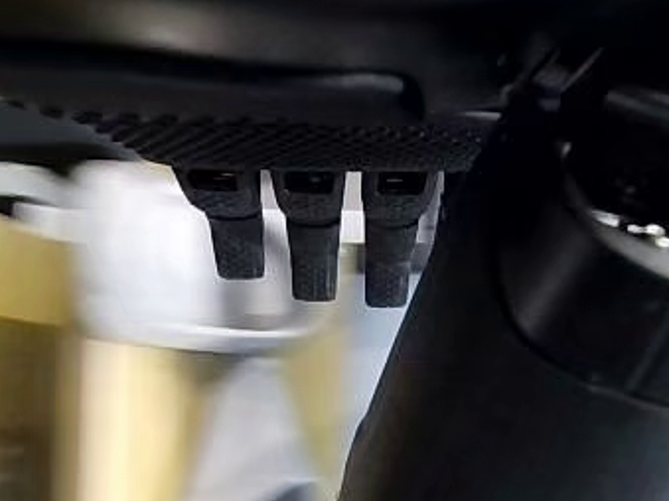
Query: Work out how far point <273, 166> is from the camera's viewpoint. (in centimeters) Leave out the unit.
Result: 9
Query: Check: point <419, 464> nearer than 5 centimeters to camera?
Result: No
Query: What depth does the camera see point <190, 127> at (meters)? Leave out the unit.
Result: 0.08
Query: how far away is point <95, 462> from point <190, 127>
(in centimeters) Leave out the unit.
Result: 24
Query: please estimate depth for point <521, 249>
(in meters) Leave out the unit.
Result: 0.06
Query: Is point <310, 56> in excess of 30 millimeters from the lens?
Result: Yes
